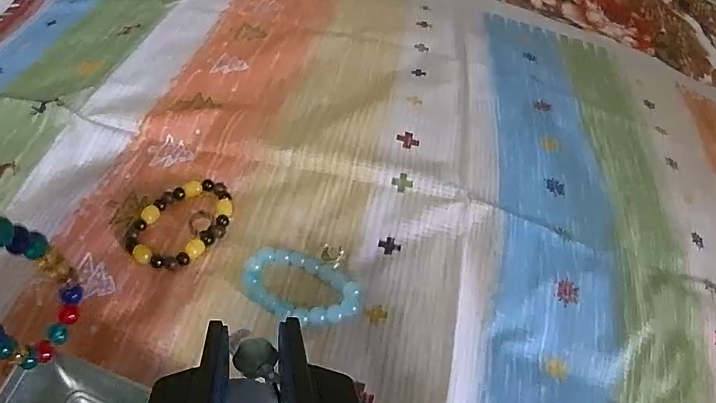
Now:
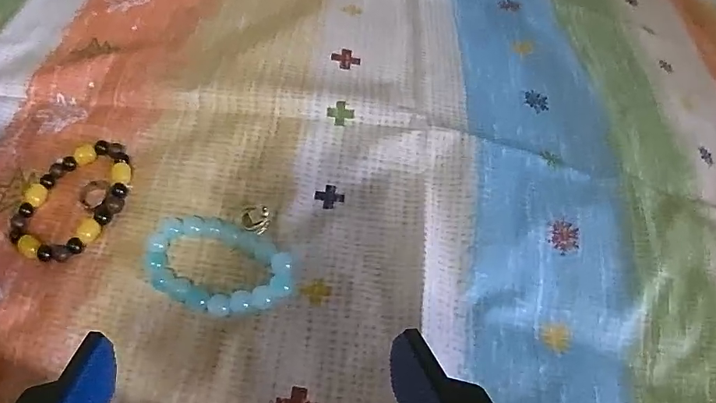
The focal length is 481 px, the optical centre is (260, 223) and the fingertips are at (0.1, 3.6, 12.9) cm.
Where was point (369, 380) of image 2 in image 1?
[412, 384]
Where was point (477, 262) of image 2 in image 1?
[498, 306]
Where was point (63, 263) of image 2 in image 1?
[172, 270]
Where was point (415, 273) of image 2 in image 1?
[451, 310]
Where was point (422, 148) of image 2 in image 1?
[463, 216]
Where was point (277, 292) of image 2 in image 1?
[346, 311]
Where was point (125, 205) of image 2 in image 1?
[227, 233]
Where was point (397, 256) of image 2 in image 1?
[438, 295]
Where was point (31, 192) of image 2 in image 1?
[146, 211]
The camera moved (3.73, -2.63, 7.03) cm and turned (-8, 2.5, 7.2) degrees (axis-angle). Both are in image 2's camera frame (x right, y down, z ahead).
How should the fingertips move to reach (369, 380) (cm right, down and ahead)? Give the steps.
In image 1: (412, 384)
Lens distortion: large, but it has little effect on this depth
With the camera's turn undone = (412, 384) rotated by (8, -2.5, -7.2) degrees = (399, 293)
Parallax in y = 293 - 380 = -87 px
Pixels from centre = 293 - 223 = 70 px
Depth = (focal length × move down - pixels from centre × move ahead) / parallax = (481 × (-2.63) - 70 × 7.03) / (-87) = (-1265.03 - 492.1) / (-87) = -1757.13 / (-87) = 20.2 cm
Right of the camera ≈ 4.9 cm
Down from the camera ≈ 7.0 cm
From the fingertips = (right, down, depth) - fingertips = (4.9, 7.0, 20.2) - (0.1, 3.6, 12.9) = (4.8, 3.4, 7.3) cm
Would closing now pinch that exact spot? no
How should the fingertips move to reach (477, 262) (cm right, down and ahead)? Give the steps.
In image 1: (498, 306)
Lens distortion: too large to triangulate
Depth ≈ 23.4 cm
Right of the camera ≈ 11.5 cm
Down from the camera ≈ 2.0 cm
From the fingertips = (right, down, depth) - fingertips = (11.5, 2.0, 23.4) - (0.1, 3.6, 12.9) = (11.4, -1.6, 10.5) cm
Would closing now pinch that exact spot? no
